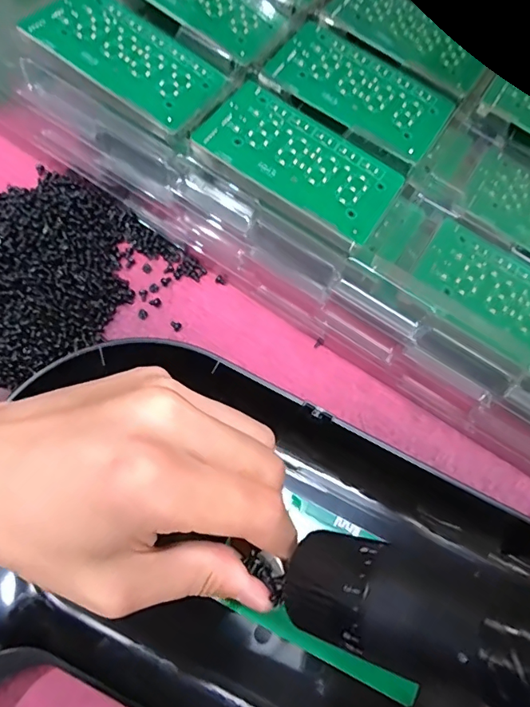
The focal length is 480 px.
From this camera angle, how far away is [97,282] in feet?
0.899

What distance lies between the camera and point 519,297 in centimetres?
26.2

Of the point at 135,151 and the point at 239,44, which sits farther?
the point at 239,44

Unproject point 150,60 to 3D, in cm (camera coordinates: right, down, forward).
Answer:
(-6.5, -16.6, 27.3)

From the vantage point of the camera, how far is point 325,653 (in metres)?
0.227

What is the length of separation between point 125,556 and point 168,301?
0.516 feet

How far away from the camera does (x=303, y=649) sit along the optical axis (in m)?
0.226

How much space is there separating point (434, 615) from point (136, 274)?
22.9cm

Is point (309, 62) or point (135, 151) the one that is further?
point (309, 62)

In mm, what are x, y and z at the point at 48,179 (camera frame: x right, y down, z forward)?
(-131, -106, 292)

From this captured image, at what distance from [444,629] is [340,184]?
0.211m

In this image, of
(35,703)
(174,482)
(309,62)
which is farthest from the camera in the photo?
(309,62)

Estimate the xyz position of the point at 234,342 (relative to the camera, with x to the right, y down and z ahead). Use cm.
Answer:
(-1.8, -0.6, 27.8)

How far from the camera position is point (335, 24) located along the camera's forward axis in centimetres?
30.4

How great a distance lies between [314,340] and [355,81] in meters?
0.156

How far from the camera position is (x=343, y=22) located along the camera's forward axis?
0.305 metres

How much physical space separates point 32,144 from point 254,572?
0.917ft

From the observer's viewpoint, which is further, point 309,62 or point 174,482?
point 309,62

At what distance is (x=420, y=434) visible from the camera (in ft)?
0.895

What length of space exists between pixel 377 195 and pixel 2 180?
22.2 centimetres

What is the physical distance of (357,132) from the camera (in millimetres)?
276

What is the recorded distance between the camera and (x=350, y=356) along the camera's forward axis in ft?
0.926

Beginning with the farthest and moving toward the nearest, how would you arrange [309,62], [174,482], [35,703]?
1. [309,62]
2. [35,703]
3. [174,482]
